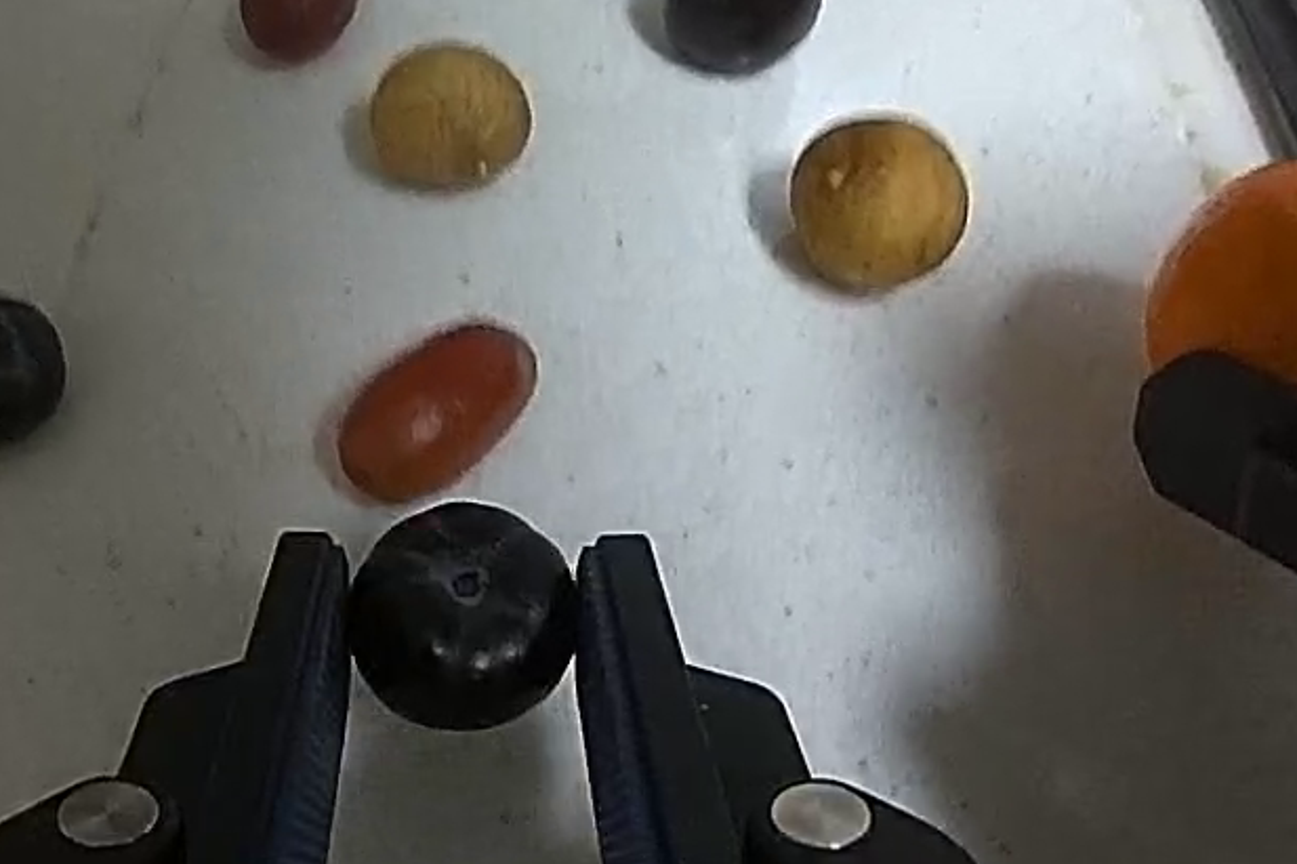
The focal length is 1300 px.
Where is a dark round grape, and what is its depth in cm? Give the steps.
Location: (457, 602)
Opposite edges: (460, 503), (460, 728)
Size in pixels = 728 - 503 = 225 px
Physical size ≈ 2.2 cm
Depth = focal length * physical size / size in pixels = 1300 * 2.2 / 225 = 12.7 cm
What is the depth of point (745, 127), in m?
0.211
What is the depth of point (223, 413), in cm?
17.0
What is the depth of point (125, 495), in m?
0.161
